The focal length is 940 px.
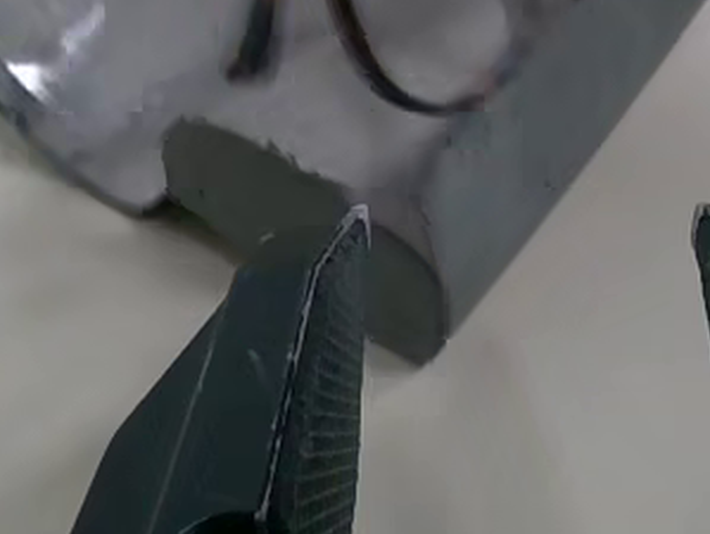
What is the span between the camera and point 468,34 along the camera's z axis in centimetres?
20.8

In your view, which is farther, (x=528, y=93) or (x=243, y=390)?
(x=528, y=93)

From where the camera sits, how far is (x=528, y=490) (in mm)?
137

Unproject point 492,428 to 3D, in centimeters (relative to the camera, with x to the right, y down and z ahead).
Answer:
(2.1, 2.5, 14.5)

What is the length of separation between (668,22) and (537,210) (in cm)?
5.7

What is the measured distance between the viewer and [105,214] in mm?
184

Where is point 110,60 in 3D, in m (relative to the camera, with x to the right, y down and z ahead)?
(-0.051, -0.043, 0.196)

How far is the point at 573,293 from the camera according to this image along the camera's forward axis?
6.34 inches

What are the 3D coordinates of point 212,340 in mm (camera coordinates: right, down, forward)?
(-11, 6, 76)

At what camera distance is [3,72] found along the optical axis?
0.621ft

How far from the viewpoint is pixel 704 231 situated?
10.5 cm

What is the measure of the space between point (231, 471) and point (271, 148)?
0.09 meters

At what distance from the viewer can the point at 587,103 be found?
0.548 ft

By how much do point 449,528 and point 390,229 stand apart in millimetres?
43

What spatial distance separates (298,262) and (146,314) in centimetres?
8.9

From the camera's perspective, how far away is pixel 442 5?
0.697ft

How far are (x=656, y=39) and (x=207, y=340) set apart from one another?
13.8 centimetres

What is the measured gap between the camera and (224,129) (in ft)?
0.50
